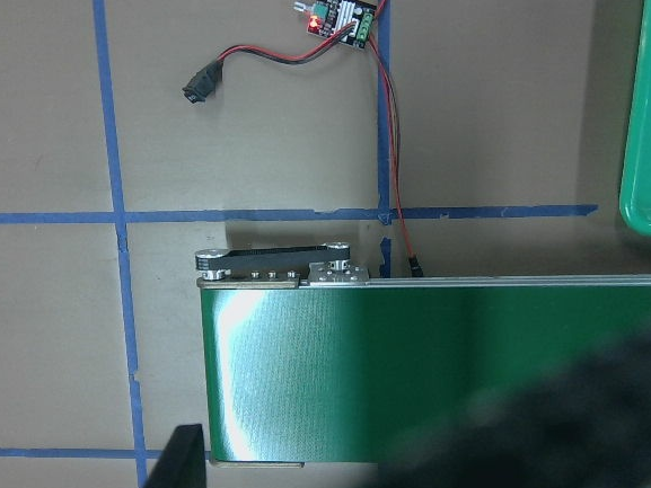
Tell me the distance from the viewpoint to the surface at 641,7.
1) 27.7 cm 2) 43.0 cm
2)
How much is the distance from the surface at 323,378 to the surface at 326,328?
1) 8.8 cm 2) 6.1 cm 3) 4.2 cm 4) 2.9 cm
3)
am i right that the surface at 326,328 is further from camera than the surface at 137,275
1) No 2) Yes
1)
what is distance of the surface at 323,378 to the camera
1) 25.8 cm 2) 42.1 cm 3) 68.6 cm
2)
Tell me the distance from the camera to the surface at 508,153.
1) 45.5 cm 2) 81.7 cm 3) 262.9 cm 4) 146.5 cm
1)
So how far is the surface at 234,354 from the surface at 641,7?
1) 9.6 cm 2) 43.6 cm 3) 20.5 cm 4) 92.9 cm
2)
